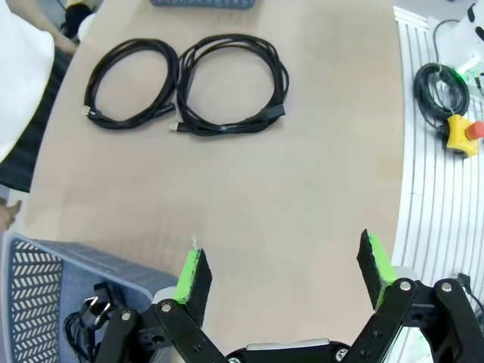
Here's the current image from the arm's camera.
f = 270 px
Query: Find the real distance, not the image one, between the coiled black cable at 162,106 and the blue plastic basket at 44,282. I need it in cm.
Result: About 32.3 cm
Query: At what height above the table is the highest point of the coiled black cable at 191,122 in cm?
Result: About 3.0 cm
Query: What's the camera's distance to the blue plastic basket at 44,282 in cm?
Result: About 31.7 cm
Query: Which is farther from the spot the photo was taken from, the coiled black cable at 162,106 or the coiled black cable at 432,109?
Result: The coiled black cable at 432,109
